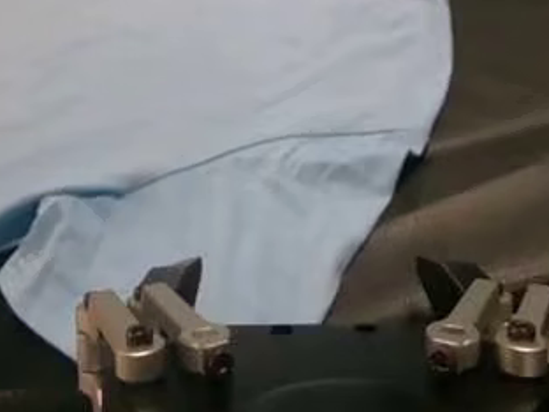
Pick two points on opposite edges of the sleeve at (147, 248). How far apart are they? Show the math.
True size ≈ 18.6 cm
Edge pixels: (4, 266), (376, 221)
Apparent size = √((376 − 4)² + (266 − 221)²) = 375 px
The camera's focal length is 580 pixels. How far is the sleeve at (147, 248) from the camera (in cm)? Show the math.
Depth = focal length × true size ÷ apparent size = 580 × 18.6 ÷ 375 = 28.8 cm
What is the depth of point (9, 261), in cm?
29.1
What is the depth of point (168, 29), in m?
0.429
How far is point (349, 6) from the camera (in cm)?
40.0
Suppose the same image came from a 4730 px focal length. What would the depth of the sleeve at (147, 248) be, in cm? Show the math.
Depth = focal length × true size ÷ apparent size = 4730 × 18.6 ÷ 375 = 234.6 cm
